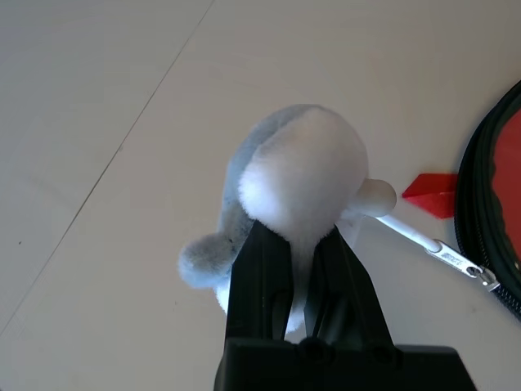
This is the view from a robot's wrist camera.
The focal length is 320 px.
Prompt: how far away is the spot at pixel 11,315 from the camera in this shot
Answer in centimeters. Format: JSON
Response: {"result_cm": 24.6}

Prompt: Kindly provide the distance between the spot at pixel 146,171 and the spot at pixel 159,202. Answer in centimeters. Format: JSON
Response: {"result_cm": 3.1}

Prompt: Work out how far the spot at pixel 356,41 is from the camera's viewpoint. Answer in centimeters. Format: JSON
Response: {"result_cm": 22.8}

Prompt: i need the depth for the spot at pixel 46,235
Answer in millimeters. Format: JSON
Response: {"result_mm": 261}

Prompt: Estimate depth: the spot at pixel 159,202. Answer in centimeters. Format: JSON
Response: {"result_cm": 23.7}

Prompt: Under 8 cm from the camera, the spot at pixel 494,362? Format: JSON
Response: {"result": false}

